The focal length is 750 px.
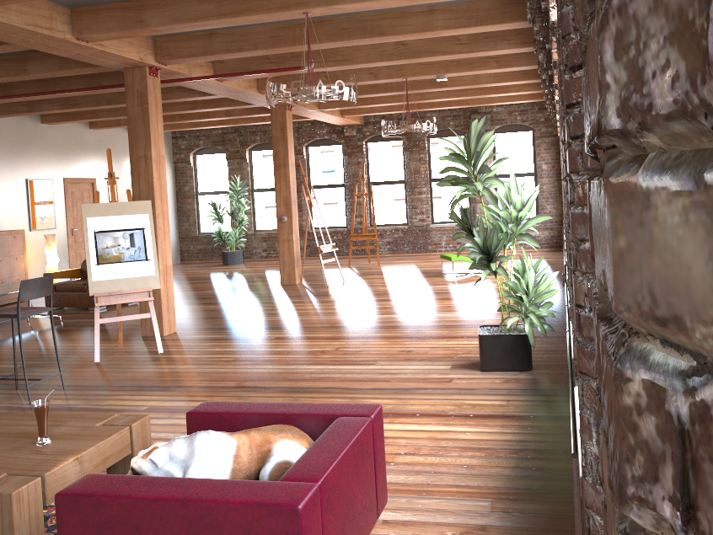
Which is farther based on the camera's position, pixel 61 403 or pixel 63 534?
pixel 61 403

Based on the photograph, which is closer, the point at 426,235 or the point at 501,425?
the point at 501,425

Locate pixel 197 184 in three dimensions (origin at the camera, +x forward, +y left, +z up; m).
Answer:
(18.66, 3.96, 2.07)

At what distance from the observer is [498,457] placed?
425 centimetres

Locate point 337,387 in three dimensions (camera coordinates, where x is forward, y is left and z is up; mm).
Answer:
(5984, 148, -941)

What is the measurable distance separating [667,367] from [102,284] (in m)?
7.82

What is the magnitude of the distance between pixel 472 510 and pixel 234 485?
151cm

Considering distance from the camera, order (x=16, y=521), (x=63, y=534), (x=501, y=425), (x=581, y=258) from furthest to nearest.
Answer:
1. (x=501, y=425)
2. (x=16, y=521)
3. (x=63, y=534)
4. (x=581, y=258)

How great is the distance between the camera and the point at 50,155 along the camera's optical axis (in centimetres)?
1412

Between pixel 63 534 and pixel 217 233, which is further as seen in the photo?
pixel 217 233

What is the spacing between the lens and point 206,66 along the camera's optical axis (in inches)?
375

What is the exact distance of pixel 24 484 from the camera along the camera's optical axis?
277 centimetres

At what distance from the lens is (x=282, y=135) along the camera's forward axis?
12.6 meters

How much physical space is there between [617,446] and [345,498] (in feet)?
8.39

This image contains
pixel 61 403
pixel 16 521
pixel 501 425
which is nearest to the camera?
pixel 16 521

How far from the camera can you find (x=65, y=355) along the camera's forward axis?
796 centimetres

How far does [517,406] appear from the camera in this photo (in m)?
5.17

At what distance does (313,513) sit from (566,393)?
3.43m

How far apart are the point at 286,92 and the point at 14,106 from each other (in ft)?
26.3

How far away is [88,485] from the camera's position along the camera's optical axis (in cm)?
259

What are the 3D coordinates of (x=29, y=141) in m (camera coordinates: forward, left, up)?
(13.57, 5.93, 2.28)

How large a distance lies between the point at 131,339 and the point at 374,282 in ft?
15.9

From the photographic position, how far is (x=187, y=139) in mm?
18363
